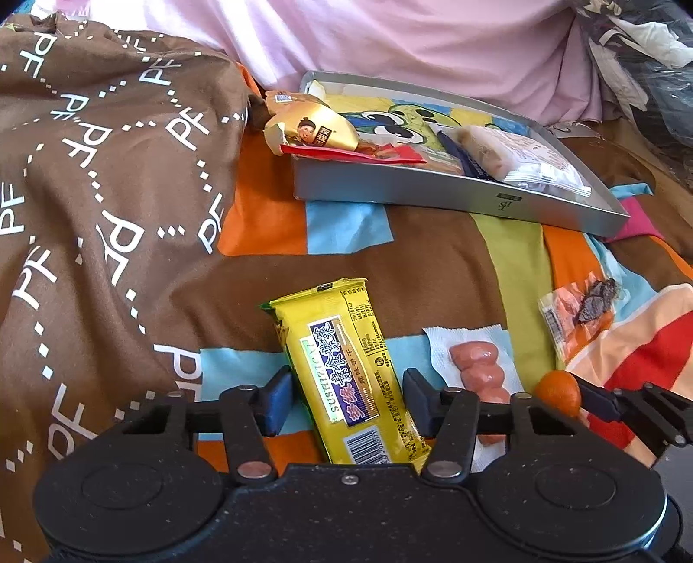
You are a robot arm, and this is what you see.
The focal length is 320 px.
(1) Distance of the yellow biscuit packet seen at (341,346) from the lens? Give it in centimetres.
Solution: approx. 14.3 centimetres
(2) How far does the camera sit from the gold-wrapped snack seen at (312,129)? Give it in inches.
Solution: approx. 7.8 inches
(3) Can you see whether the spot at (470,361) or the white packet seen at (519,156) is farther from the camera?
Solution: the white packet seen at (519,156)
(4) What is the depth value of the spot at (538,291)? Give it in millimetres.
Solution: approx. 219 millimetres
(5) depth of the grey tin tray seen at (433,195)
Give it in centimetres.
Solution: approx. 22.6 centimetres
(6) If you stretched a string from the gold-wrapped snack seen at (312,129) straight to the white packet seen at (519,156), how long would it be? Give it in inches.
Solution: approx. 6.3 inches
